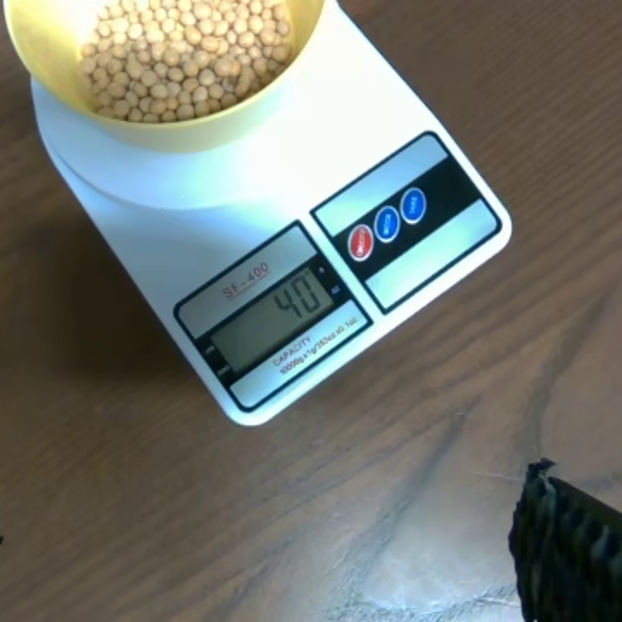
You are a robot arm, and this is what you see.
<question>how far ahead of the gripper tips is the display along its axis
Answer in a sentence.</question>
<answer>For the fingertips to be even with the display, the arm must advance 147 mm.</answer>
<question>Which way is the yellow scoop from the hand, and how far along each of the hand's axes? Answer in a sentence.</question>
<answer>The end effector reaches the yellow scoop with its fingertips after moving 78 mm left, 77 mm up and 168 mm forward.</answer>
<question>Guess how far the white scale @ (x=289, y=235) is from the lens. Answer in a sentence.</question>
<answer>Seen from the camera, the white scale lies at a depth of 243 mm.</answer>
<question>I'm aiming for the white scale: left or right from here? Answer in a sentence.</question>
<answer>With the gripper as reference, the white scale sits to the right.</answer>
